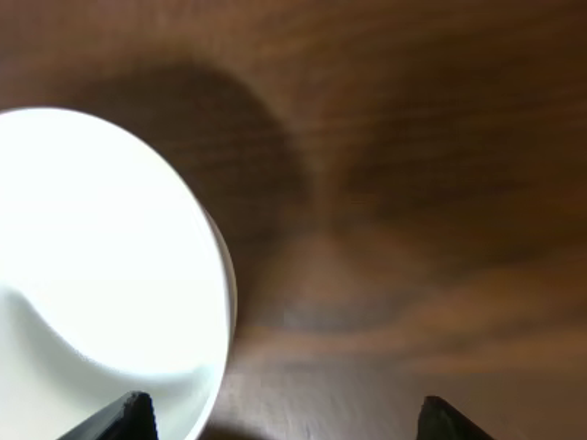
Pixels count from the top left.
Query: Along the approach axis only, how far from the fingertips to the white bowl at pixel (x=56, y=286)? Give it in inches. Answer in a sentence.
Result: To be level with the white bowl at pixel (x=56, y=286), the gripper must still advance 4 in.
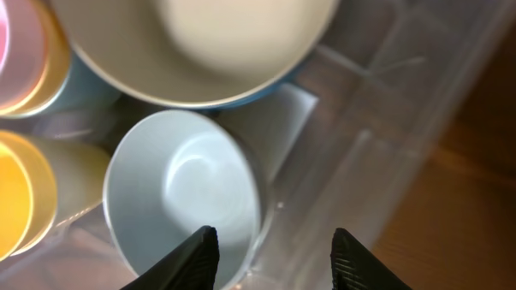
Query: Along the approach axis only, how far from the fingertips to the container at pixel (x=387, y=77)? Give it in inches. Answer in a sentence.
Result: To be level with the container at pixel (x=387, y=77), the gripper must still advance 7 in.
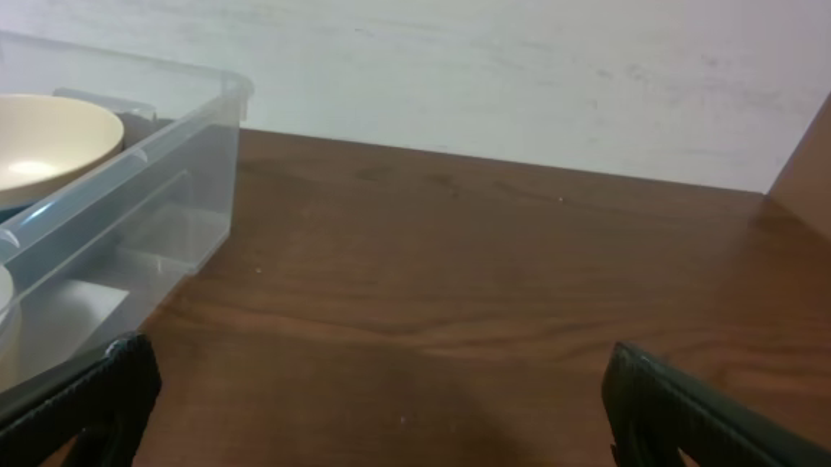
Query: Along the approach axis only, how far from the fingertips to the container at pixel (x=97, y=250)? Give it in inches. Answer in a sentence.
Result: To be level with the container at pixel (x=97, y=250), the gripper must still advance 5 in.
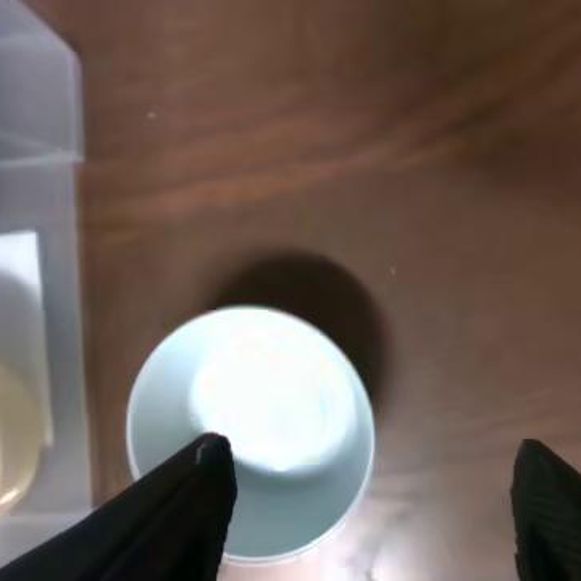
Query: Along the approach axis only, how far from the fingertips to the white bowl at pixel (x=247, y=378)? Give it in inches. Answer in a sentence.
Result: To be level with the white bowl at pixel (x=247, y=378), the gripper must still advance 7 in.
